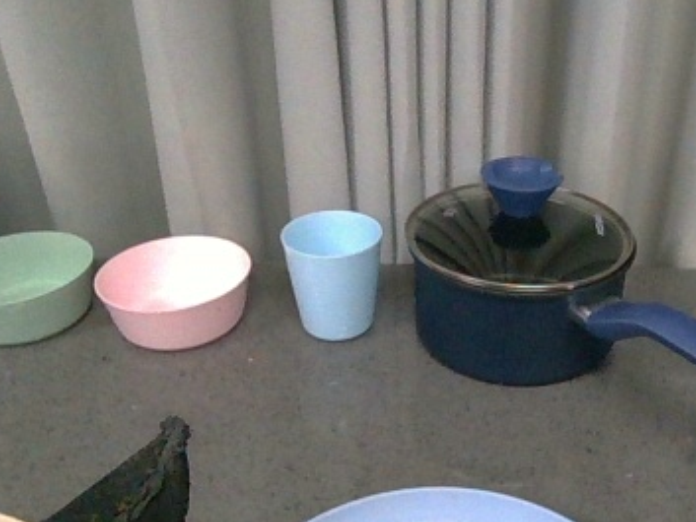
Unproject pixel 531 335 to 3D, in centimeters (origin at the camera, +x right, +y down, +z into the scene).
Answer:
(12.4, 5.1, 52.2)

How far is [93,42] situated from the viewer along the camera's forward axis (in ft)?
2.234

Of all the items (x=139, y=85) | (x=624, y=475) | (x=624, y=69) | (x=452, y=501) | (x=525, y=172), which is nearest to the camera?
(x=452, y=501)

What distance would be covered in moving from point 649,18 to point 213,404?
441mm

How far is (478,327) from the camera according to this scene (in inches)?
21.01

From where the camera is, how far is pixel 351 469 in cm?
49.0

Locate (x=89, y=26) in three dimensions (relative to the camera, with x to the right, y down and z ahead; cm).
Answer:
(-20.9, -19.1, 67.3)

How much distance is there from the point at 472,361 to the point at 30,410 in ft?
1.004

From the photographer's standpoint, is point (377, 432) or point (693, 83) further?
point (693, 83)

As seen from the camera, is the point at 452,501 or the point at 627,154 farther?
the point at 627,154

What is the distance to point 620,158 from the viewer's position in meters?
0.646

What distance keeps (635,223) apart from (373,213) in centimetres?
24.6

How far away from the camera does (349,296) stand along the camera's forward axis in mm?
591

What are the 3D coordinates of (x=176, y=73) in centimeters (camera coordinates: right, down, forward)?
(-13.2, -14.7, 63.8)

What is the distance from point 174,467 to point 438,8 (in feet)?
1.790

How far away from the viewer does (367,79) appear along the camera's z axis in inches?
24.65

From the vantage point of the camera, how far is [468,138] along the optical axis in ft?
2.105

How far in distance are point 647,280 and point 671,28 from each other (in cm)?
21.7

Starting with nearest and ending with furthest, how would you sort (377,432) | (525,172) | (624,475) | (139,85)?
1. (624,475)
2. (377,432)
3. (525,172)
4. (139,85)

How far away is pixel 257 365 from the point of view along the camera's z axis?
1.952 ft

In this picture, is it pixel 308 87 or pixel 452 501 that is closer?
pixel 452 501

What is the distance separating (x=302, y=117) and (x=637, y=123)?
0.282 metres

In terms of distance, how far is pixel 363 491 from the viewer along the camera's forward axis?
0.473 m
